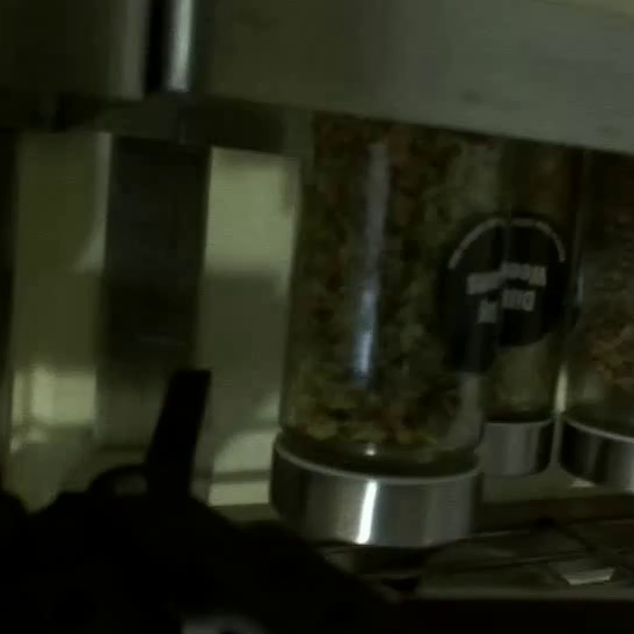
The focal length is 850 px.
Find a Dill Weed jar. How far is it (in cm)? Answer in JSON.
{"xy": [401, 227], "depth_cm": 16.0}
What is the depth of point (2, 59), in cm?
11.9
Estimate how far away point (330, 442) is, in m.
0.167
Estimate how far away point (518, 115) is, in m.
0.153
